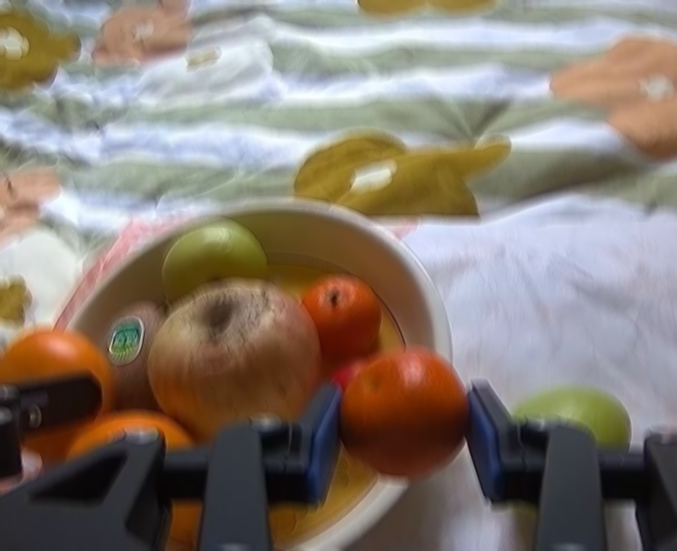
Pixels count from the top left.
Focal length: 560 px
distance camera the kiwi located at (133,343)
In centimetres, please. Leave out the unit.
25.5
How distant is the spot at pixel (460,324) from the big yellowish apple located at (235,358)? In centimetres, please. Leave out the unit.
11.9
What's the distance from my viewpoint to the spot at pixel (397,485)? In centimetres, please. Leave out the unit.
19.7
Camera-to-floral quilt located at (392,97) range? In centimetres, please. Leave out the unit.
74.8
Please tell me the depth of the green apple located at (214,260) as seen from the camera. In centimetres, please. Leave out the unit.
26.7
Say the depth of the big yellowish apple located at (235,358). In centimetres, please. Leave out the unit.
20.9
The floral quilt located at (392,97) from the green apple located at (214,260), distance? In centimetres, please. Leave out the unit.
55.0
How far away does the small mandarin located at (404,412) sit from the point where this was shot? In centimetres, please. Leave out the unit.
12.2
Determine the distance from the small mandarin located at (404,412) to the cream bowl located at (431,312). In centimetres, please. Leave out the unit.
12.6
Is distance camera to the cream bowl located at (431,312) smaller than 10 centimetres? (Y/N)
N
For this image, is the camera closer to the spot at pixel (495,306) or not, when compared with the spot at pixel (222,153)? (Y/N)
Y
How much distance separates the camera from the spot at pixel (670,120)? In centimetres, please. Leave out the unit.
60.8
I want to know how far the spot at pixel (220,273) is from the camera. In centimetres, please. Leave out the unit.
26.6
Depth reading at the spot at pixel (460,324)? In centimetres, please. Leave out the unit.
27.6
